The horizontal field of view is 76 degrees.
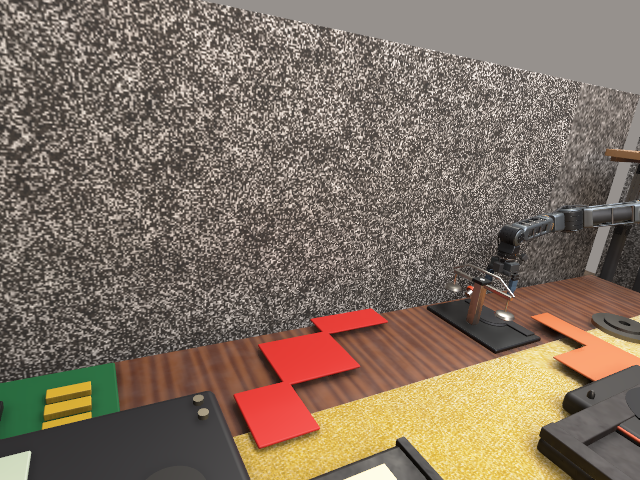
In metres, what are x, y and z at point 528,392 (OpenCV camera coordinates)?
(0.528, 0.386, 1.037)

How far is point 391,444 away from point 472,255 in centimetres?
113.0

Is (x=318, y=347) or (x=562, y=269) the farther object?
(x=562, y=269)

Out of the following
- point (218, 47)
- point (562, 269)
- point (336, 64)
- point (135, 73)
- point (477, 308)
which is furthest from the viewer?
point (562, 269)

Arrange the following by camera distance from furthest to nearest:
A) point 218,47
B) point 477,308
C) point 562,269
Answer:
point 562,269, point 477,308, point 218,47

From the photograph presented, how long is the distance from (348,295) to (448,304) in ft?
1.187

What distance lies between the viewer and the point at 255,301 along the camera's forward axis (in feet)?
4.339

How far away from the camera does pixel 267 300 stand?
4.407 feet

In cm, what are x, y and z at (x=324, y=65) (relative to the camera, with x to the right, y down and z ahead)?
(1.3, -50.5, 118.5)

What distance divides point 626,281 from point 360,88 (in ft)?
7.412

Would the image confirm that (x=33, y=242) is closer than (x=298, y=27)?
Yes

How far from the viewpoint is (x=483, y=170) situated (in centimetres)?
163.8

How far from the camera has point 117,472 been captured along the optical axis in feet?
2.038

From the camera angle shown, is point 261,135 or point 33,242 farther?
point 261,135

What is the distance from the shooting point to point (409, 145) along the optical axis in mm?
1422

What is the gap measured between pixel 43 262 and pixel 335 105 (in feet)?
2.922

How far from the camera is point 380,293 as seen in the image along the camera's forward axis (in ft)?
5.180

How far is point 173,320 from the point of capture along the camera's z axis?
1.209m

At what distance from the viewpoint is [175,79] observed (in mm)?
1013

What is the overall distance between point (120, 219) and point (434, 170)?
1063 millimetres

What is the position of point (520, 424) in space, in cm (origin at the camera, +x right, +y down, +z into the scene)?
(45.1, 41.5, 92.1)

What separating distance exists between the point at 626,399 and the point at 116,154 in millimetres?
1349

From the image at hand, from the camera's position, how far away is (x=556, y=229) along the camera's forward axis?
1662mm
